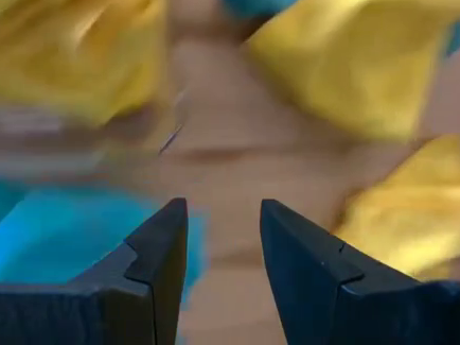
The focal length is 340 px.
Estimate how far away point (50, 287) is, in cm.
3.5
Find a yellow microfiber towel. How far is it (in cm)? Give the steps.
Position in the image: (413, 224)
Endpoints: (390, 176), (451, 258)
Span in the image = sqrt((451 - 390)^2 + (258 - 176)^2) = 102 px
Real span: about 9.5 cm
Depth = focal length * real span / span in the image = 340 * 9.5 / 102 = 31.7 cm
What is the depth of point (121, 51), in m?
0.218
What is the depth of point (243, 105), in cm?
30.4
